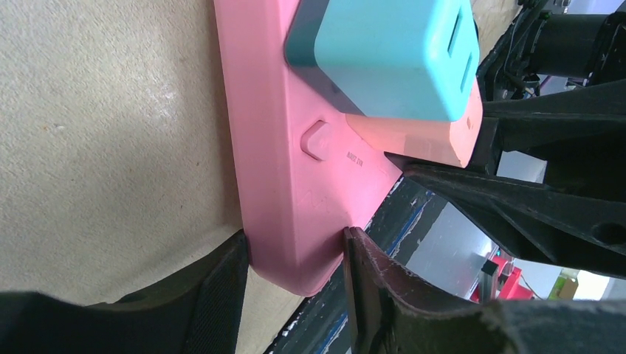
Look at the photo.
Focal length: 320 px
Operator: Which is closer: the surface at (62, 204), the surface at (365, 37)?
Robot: the surface at (365, 37)
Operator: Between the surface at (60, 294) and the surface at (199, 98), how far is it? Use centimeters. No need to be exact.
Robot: about 9 cm
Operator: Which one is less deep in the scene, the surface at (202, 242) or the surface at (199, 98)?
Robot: the surface at (199, 98)
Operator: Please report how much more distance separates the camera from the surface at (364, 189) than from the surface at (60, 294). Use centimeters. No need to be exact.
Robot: about 4 cm
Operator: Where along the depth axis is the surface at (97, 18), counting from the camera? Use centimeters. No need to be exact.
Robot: about 9 cm
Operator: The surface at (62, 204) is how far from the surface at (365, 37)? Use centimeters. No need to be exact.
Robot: about 11 cm
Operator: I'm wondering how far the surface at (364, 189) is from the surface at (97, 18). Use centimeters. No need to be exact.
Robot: about 12 cm
